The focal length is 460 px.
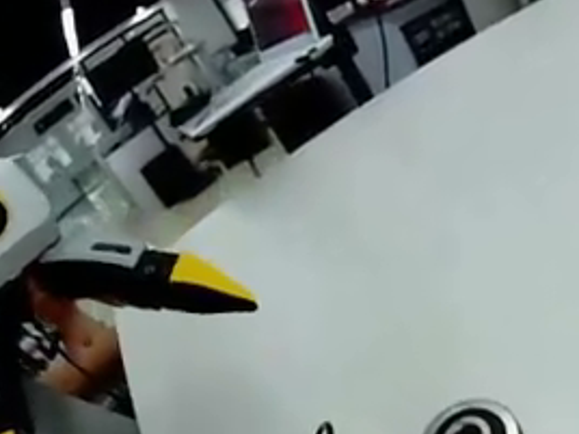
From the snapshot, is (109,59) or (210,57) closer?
(109,59)

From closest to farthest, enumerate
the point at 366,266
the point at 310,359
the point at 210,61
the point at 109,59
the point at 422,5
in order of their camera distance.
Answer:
the point at 310,359, the point at 366,266, the point at 422,5, the point at 109,59, the point at 210,61

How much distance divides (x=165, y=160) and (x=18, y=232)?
3.296m

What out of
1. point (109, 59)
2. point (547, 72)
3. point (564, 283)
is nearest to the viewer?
point (564, 283)

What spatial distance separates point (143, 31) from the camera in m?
4.265

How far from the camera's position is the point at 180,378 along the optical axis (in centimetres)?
32.8

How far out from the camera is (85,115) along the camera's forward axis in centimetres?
424.6

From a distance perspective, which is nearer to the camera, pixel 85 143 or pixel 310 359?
pixel 310 359

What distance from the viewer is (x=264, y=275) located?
0.396 meters

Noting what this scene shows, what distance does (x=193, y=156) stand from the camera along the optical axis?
3.449 metres

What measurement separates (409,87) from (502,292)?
498 mm

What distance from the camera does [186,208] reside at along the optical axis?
10.584 ft

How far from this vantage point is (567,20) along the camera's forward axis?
24.35 inches

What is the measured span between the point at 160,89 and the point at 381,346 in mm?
4003

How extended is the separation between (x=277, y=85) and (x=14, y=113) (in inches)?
188.29

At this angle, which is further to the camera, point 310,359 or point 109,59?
point 109,59

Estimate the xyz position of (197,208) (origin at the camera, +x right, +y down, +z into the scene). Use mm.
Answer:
(-631, -64, 3100)

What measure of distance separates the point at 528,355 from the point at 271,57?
2.597 ft

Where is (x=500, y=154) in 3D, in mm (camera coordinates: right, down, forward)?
(180, -57, 363)

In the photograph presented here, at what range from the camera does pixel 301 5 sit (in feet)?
2.125

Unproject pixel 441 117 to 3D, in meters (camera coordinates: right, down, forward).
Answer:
(0.171, -0.116, 0.494)

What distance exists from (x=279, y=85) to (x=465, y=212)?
1.458ft

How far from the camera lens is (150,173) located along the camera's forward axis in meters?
3.390
